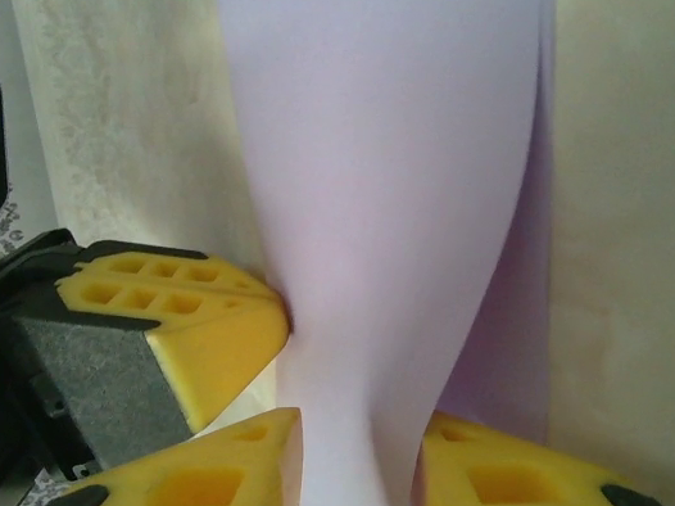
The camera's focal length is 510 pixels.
Looking through the camera, the sheet at <379, 186> is about 11 centimeters away.
A string stretched from the spot at pixel <569, 502> to the spot at pixel <28, 429> would measure 15 centimeters.
Of the spot at pixel <569, 502> and the spot at pixel <28, 429>, nearest the camera position is the spot at pixel <569, 502>.
From the camera's viewpoint, the farther of the spot at pixel <362, 175> and the spot at pixel <276, 346> is the spot at pixel <276, 346>.
Between the spot at pixel <48, 220> and the spot at pixel <271, 22>, the one that comes first in depth is the spot at pixel <271, 22>.
